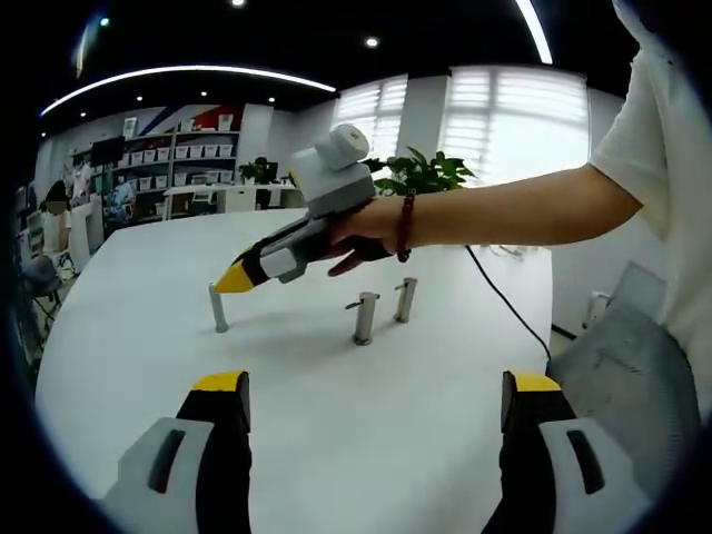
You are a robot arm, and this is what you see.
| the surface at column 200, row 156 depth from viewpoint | 3.37 m |
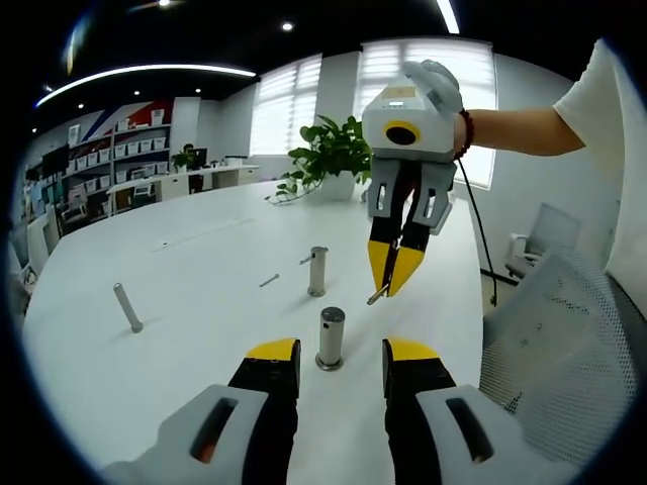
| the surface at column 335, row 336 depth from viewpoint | 0.16 m |
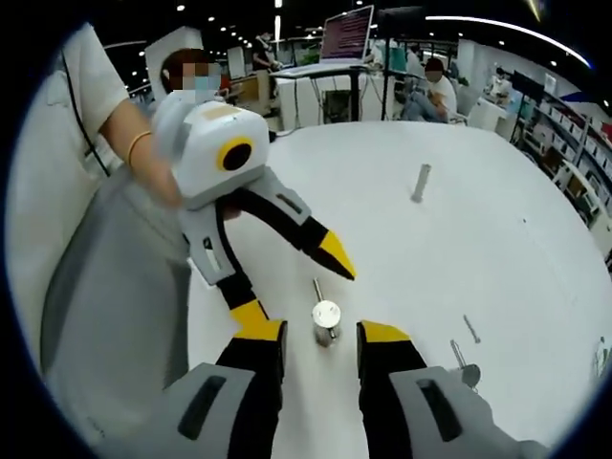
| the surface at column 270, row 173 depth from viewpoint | 0.17 m |
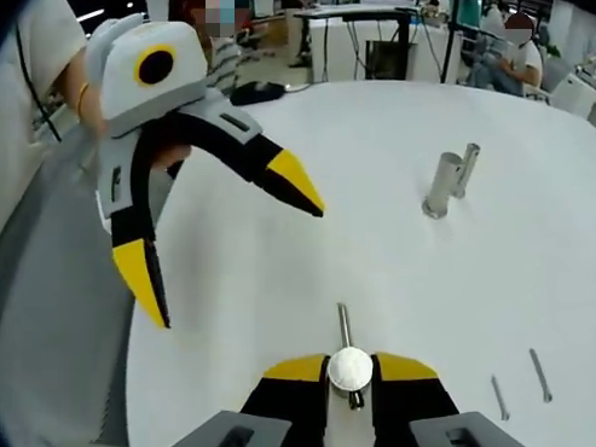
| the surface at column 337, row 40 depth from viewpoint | 1.57 m |
